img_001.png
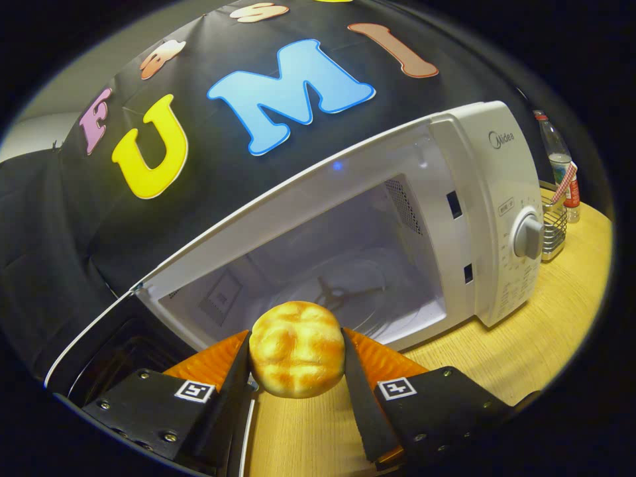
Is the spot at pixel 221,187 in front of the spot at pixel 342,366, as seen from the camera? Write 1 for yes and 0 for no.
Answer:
0
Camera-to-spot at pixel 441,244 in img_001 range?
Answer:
about 14.8 cm
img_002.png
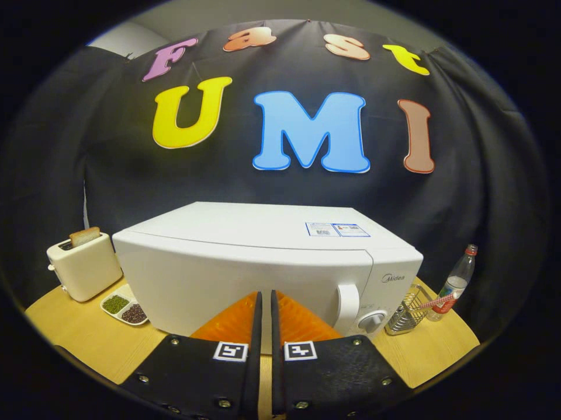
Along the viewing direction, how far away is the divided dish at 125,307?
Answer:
about 27.1 cm
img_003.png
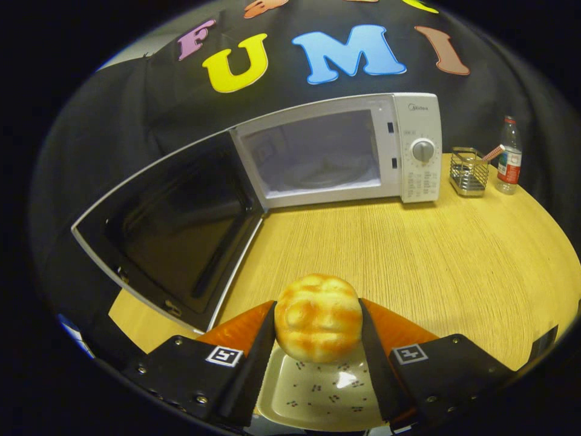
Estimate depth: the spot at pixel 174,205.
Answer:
about 22.5 cm
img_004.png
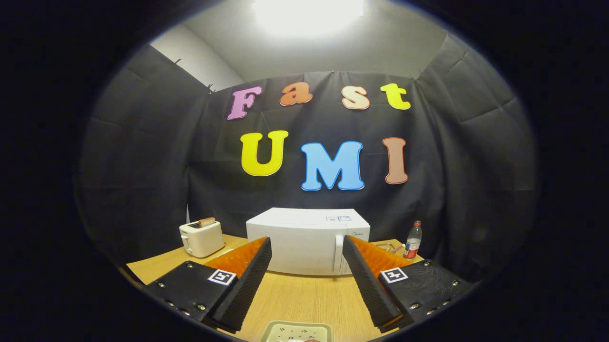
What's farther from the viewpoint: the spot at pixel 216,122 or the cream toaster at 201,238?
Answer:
the spot at pixel 216,122
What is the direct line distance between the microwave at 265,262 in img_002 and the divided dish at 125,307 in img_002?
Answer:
about 41.2 cm
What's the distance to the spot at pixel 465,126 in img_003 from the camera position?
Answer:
about 39.2 cm
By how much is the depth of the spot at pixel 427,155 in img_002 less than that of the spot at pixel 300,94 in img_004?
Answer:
45.6 cm
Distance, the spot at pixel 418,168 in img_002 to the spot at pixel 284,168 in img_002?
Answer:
about 43.2 cm
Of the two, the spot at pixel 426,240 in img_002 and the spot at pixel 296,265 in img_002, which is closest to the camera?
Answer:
the spot at pixel 296,265 in img_002
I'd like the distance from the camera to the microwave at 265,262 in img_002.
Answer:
about 16.1 cm
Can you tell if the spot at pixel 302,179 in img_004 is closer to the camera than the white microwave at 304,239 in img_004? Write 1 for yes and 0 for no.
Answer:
0
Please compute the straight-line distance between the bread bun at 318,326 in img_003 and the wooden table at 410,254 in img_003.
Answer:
about 22.1 cm
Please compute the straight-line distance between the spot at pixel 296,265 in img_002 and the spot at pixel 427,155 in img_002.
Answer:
about 61.8 cm
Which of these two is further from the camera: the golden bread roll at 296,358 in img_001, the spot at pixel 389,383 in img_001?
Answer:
the golden bread roll at 296,358 in img_001
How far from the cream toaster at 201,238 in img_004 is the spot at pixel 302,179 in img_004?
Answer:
about 61.2 cm
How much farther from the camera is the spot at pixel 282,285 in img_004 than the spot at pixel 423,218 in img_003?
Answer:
8.4 cm
